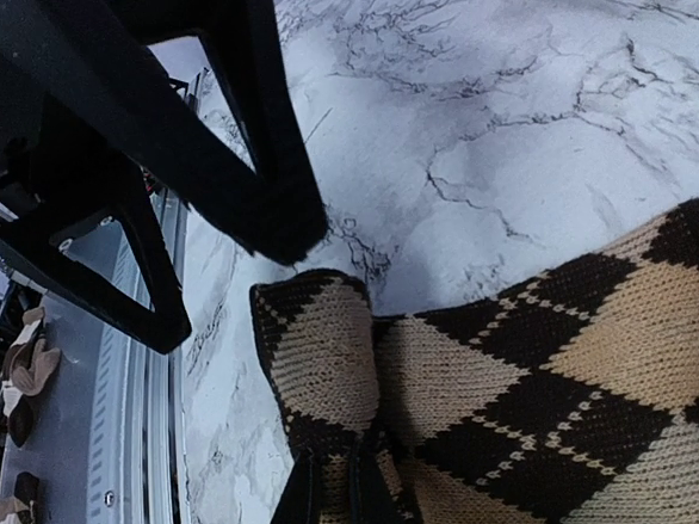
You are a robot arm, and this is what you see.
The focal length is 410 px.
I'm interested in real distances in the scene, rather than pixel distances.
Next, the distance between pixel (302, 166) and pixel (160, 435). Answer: about 17.3 centimetres
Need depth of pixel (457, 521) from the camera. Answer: about 8.3 centimetres
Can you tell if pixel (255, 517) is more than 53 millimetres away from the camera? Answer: yes
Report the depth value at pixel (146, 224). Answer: about 14.2 centimetres
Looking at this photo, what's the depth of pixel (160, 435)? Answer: about 18.5 centimetres
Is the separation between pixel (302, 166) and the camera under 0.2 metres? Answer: yes
